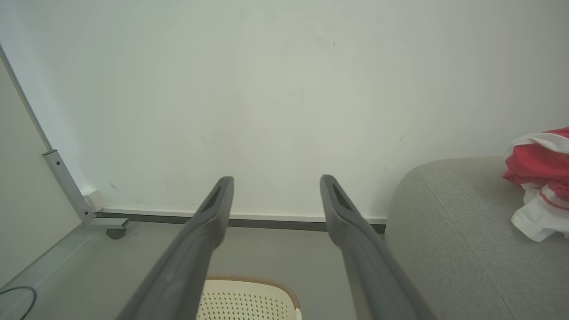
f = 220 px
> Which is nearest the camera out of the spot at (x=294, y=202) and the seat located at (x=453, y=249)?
The seat located at (x=453, y=249).
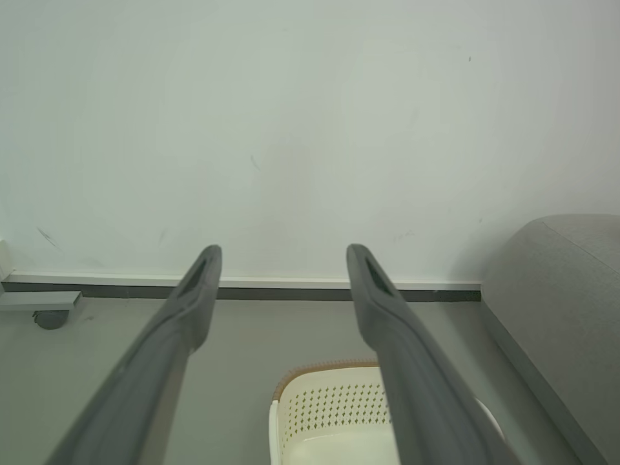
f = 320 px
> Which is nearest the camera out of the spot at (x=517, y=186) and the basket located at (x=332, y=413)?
The basket located at (x=332, y=413).
